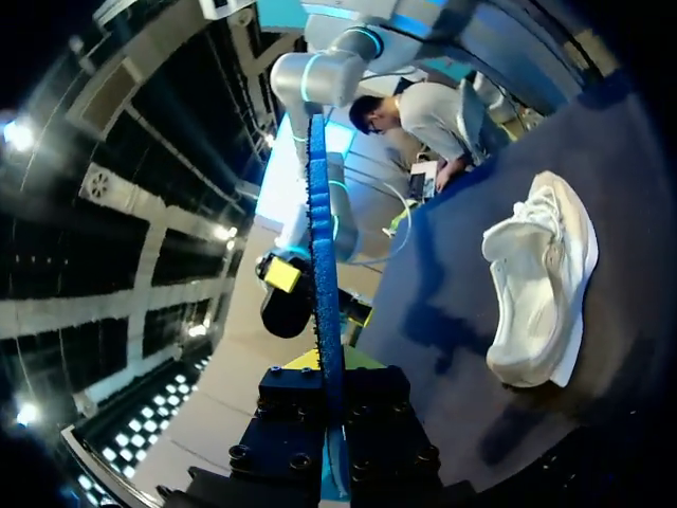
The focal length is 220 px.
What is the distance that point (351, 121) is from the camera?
103.3 centimetres

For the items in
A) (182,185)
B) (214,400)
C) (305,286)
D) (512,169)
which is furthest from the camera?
(182,185)

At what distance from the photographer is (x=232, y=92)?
3.422 meters

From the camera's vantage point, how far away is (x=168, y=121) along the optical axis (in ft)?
8.014

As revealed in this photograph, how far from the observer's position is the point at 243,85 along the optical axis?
3557 millimetres

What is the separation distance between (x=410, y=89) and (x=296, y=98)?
0.758 metres

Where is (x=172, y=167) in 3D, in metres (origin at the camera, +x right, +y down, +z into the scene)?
(-2.998, -1.673, 3.038)

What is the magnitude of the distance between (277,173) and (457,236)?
1.754m

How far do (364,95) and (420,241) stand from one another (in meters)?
0.838

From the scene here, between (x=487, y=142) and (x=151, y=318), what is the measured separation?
18.722 ft

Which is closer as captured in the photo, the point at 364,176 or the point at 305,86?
the point at 305,86

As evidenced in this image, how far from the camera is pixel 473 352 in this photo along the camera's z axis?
1.015ft

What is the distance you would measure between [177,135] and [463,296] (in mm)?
4534

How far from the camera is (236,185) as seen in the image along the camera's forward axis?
5.072 metres

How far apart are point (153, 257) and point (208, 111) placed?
120.36 inches

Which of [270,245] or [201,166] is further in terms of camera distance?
[201,166]

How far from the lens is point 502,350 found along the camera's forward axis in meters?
0.154

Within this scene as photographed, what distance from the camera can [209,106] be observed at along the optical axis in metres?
3.114

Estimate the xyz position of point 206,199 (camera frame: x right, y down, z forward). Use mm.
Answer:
(-2888, -1325, 4259)

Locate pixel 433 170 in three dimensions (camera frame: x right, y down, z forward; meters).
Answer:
(0.657, -0.600, 1.341)

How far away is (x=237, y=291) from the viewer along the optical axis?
239.0 cm

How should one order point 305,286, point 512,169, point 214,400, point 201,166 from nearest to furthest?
1. point 305,286
2. point 512,169
3. point 214,400
4. point 201,166

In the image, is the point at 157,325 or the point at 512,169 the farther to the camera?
the point at 157,325
